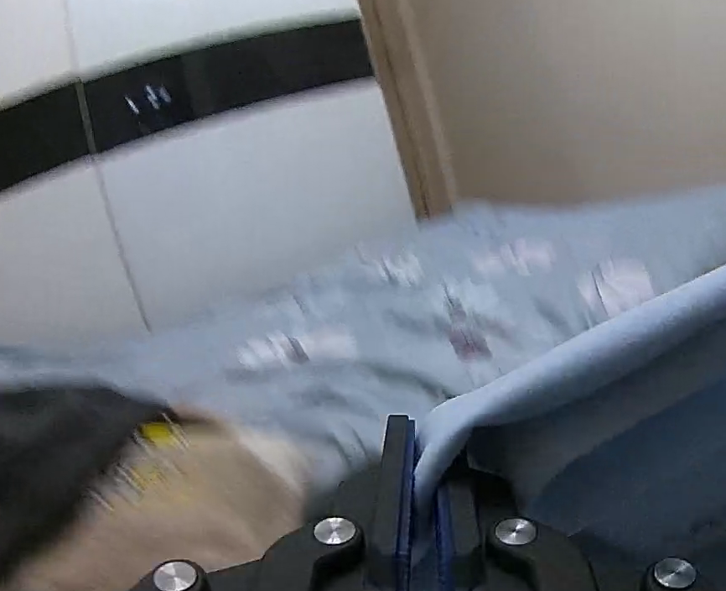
between the spot at column 681, row 147 and the spot at column 412, row 164 which is further from camera
The spot at column 412, row 164 is deeper.

between the spot at column 199, row 339 and the spot at column 330, row 173 which is further from camera
The spot at column 330, row 173 is deeper.

between the spot at column 45, row 148 and the spot at column 131, row 445 which is further from camera
The spot at column 45, row 148 is deeper.

How far away from the viewer does the spot at column 213, row 168 sit?
Around 1.59 m.

Between the spot at column 412, row 164 and the spot at column 330, row 173, what's the distance?
My estimate is 2.00 m.

